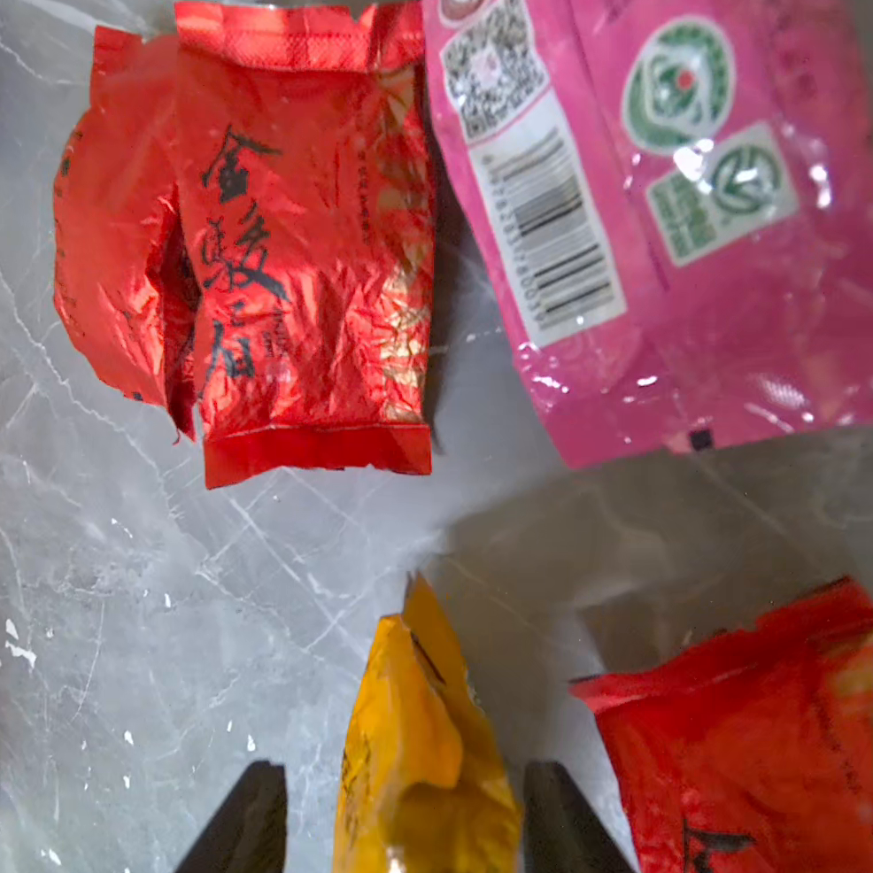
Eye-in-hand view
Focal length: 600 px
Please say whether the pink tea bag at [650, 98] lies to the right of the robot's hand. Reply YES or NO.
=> YES.
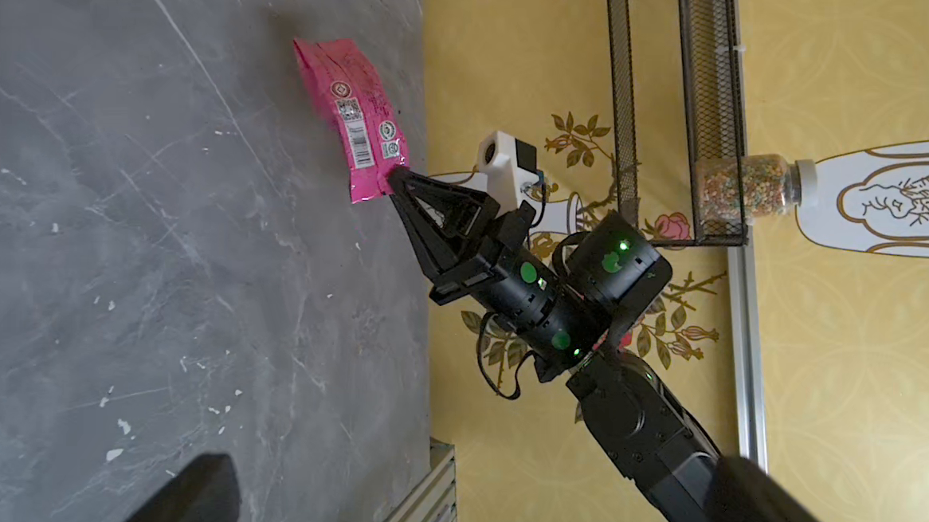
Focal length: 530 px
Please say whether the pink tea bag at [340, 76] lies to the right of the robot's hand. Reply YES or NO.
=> NO.
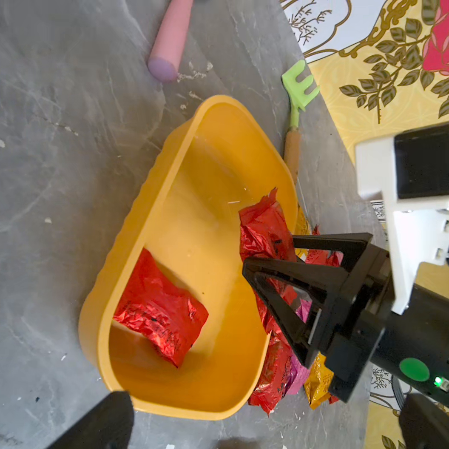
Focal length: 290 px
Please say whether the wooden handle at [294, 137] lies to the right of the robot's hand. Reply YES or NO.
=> YES.
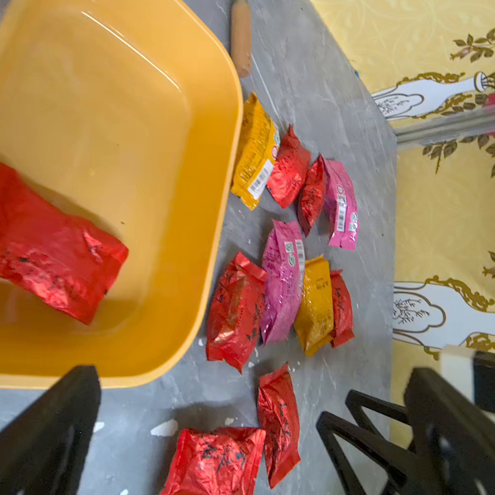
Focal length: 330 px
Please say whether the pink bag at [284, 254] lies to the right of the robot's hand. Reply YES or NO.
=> YES.
